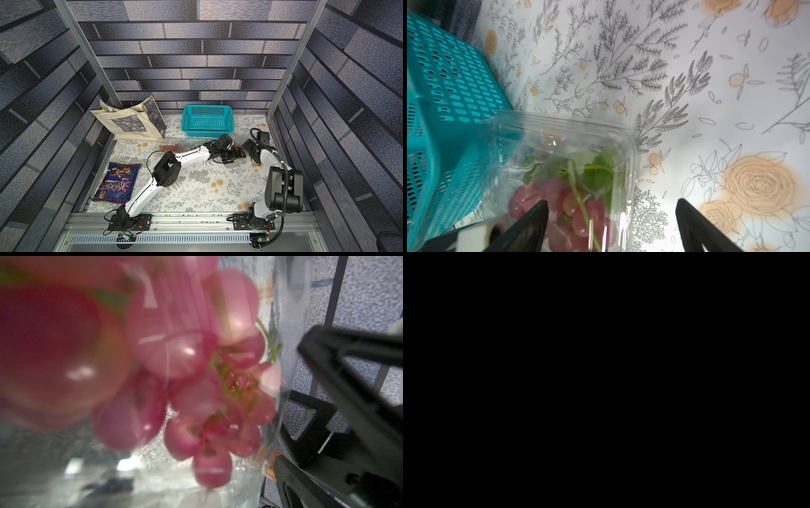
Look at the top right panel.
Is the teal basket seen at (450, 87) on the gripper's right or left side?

The teal basket seen at (450, 87)? left.

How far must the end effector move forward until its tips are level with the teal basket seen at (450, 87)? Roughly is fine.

About 4 in.

